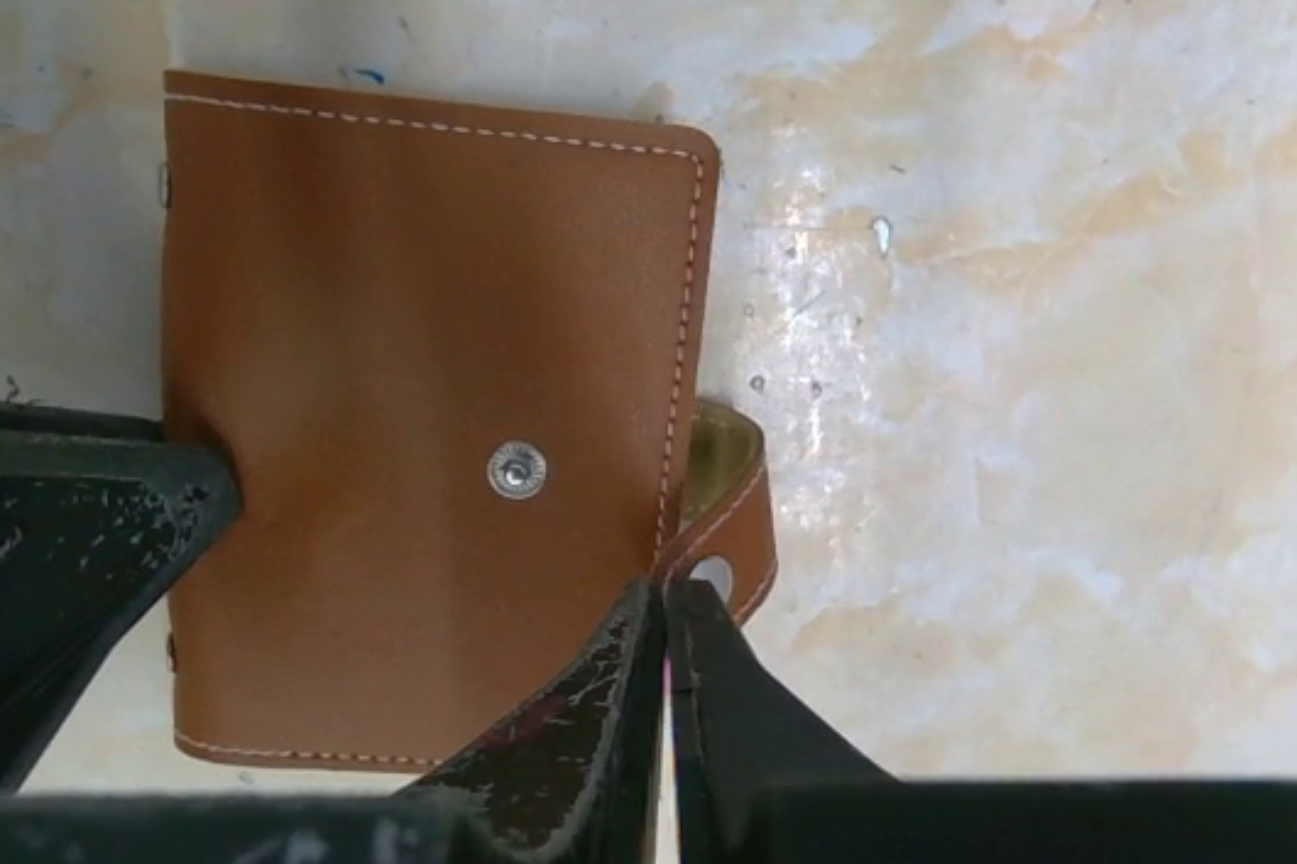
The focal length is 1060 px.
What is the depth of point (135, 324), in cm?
16.2
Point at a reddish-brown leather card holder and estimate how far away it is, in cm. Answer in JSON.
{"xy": [434, 258], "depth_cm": 15.6}
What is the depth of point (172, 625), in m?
0.171
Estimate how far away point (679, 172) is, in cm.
15.8
